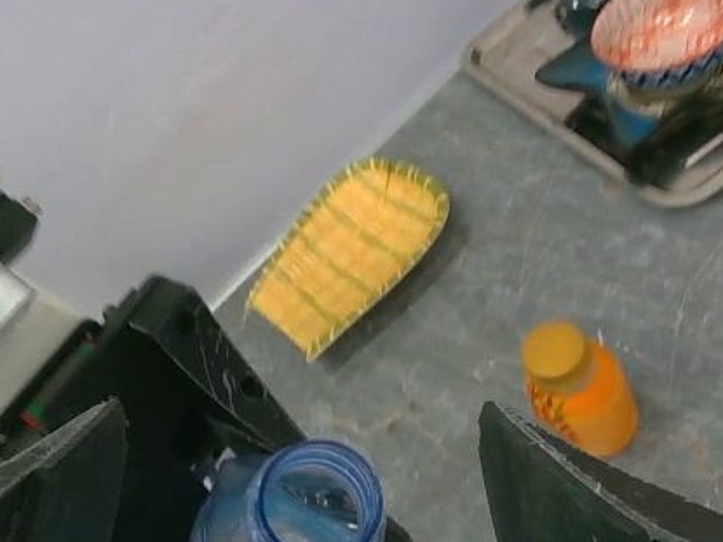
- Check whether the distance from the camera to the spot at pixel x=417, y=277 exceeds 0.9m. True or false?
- False.
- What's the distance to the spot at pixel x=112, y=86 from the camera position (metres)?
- 0.666m.
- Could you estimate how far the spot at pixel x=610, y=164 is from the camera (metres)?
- 0.615m.
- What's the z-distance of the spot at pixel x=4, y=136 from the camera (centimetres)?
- 63.3cm.
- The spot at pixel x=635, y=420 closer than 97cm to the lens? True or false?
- True.
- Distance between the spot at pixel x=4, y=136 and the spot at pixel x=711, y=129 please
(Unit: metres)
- 0.630m.
